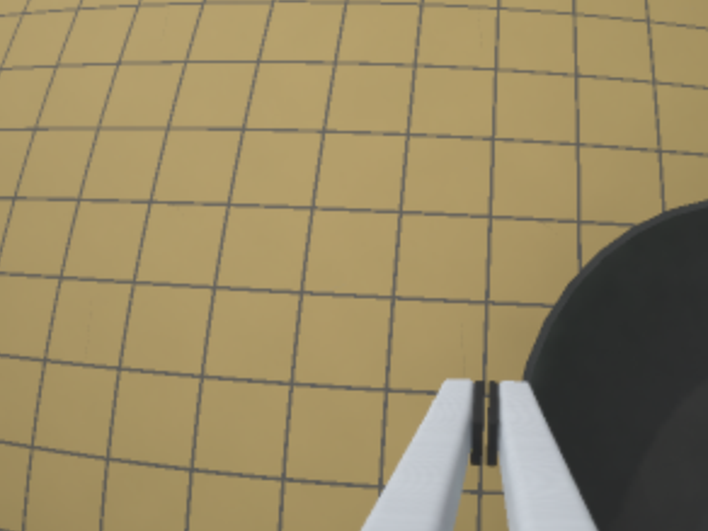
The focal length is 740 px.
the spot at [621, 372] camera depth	0.286 m.
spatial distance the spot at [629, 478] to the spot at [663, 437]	0.023 m.
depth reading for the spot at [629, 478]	0.276 m.
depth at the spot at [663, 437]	0.281 m.
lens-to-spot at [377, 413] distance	0.304 m.
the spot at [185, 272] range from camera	0.336 m.
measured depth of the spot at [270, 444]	0.304 m.
